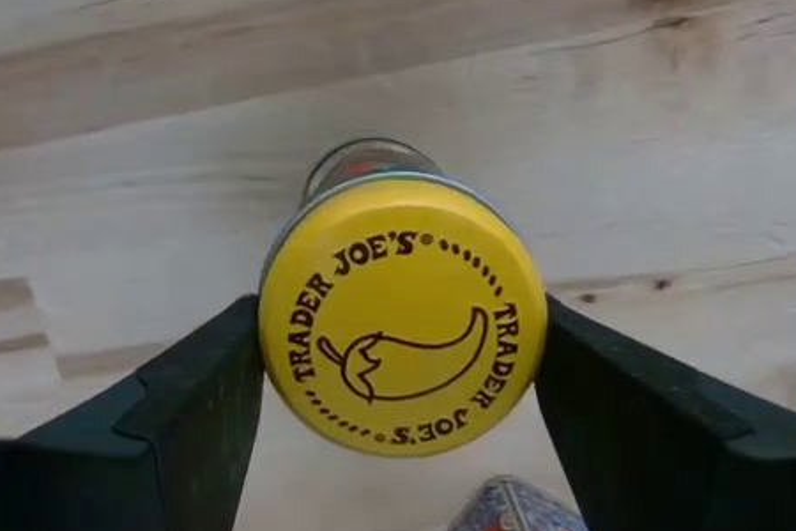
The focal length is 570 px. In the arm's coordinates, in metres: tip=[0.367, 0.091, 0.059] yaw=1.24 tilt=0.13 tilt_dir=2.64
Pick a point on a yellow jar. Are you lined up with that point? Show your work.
Yellow jar: at (402, 301)
Going straight down, the gripper lands at: (401, 323)
Error right in the picture ≈ -0.001 m
Error up in the picture ≈ 0.010 m
Picture right, in the arm's axes = (cos(yaw), sin(yaw)) = (cos(1.24), sin(1.24)) = (0.325, 0.946)
Picture up, in the arm's axes = (-sin(yaw), cos(yaw)) = (-0.946, 0.325)
Move = error right * picture right + error up * picture up = -0.001 * (0.325, 0.946) + 0.010 * (-0.946, 0.325) = (-0.010, 0.002) m
Target = tip + move = (0.367, 0.091) + (-0.010, 0.002) = (0.357, 0.093) m
Length of the move = sqrt((-0.010)^2 + 0.002^2) = 0.010 m
Lined up (within 0.02 m)? 0.010 < 0.02, so yes
